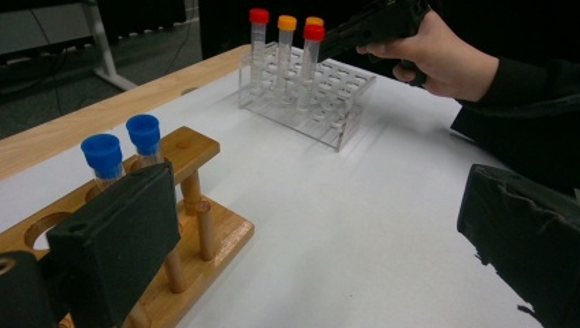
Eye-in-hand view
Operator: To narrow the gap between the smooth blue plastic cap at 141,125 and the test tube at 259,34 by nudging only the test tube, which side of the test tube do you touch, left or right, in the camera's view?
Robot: right
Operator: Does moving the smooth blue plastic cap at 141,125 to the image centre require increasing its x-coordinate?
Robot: yes
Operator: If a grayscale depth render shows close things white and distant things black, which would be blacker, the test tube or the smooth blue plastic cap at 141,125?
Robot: the test tube
